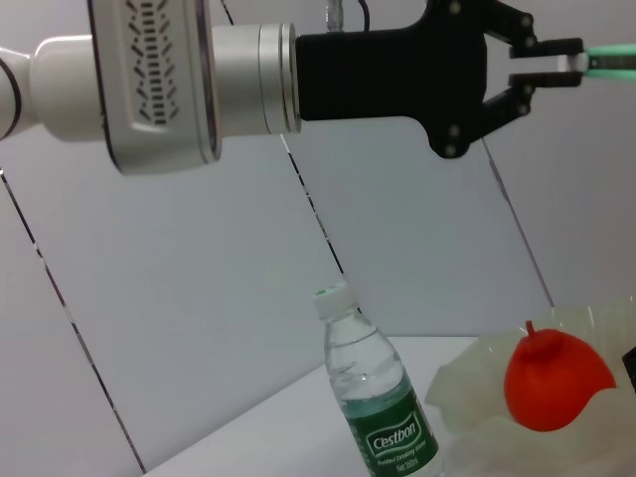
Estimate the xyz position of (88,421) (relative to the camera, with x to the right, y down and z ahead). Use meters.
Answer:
(-0.319, 0.246, 0.823)

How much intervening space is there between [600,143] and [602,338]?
17.6 cm

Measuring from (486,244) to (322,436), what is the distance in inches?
11.52

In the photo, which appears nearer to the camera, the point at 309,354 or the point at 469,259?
the point at 469,259

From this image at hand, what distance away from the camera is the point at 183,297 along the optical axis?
0.892 m

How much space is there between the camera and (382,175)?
818 mm

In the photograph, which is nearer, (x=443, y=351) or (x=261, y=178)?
(x=443, y=351)

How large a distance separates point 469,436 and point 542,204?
0.943 ft

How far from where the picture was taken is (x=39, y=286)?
2.660ft

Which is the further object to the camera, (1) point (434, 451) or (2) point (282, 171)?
(2) point (282, 171)

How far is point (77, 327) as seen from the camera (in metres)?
0.827

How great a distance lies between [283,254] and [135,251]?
22.9 cm

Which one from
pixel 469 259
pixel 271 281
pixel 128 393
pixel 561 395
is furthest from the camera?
pixel 271 281

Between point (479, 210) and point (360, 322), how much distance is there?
29.2 centimetres

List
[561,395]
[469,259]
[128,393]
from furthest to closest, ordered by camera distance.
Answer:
[128,393]
[469,259]
[561,395]

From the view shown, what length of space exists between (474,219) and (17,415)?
24.87 inches

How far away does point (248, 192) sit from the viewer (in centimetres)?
95.0

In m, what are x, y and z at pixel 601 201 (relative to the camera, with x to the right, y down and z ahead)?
(0.260, -0.036, 0.570)

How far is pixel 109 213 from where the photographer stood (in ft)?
2.810

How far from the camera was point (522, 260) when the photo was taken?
0.679m

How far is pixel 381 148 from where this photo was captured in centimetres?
79.8

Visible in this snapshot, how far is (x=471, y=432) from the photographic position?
1.432 feet

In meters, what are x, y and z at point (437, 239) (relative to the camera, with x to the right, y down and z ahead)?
(0.147, 0.000, 0.782)
